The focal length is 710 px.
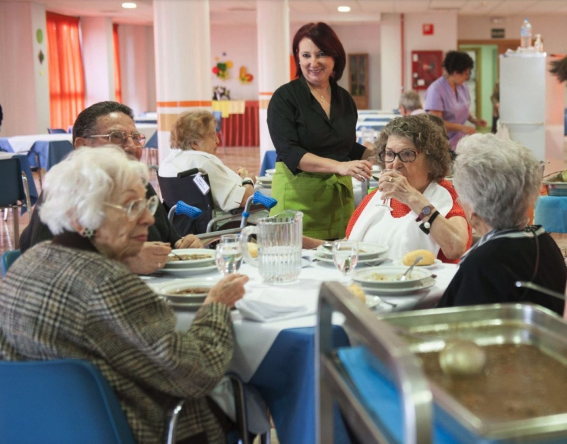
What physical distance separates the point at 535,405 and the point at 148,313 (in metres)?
0.82

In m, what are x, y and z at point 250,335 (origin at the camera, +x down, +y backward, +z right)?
(0.28, -1.74, -0.08)

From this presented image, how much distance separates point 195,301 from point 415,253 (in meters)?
0.78

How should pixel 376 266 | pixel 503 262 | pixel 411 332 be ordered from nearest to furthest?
1. pixel 411 332
2. pixel 503 262
3. pixel 376 266

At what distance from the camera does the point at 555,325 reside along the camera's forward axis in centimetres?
121

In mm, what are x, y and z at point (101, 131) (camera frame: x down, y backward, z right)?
(-334, -2621, -674)

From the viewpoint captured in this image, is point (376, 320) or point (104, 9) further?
point (104, 9)

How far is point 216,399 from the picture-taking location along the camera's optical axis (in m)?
1.76

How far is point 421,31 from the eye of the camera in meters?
16.6

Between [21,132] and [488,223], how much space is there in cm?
1324

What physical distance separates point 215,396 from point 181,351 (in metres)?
0.29

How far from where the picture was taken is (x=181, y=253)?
2494 mm

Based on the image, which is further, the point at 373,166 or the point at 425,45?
the point at 425,45

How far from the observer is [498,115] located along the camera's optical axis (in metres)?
11.1

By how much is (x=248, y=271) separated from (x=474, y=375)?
51.0 inches

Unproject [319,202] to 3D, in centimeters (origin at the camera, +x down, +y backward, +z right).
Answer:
(-10, -362, 19)

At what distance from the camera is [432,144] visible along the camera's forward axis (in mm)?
2738

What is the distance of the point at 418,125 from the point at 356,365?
1708 millimetres

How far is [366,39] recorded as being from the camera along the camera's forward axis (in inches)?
782

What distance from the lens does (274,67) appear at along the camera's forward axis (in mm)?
11492

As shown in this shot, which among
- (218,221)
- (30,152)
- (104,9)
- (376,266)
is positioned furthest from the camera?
(104,9)

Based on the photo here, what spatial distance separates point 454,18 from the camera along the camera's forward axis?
16453 millimetres

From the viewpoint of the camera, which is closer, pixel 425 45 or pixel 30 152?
pixel 30 152
